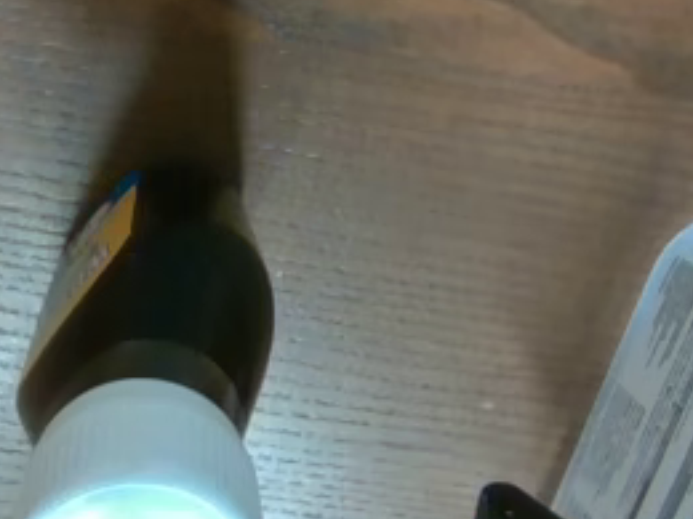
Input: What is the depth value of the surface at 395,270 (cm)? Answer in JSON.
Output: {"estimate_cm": 21.4}
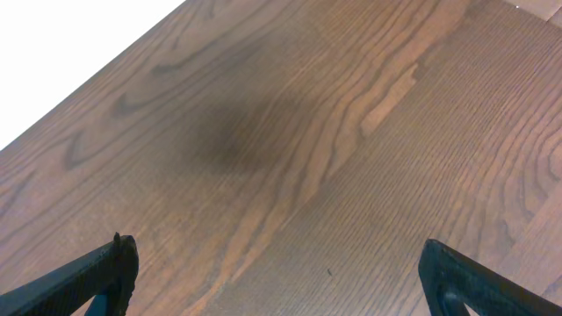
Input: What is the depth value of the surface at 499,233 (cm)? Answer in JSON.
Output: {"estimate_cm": 28.5}
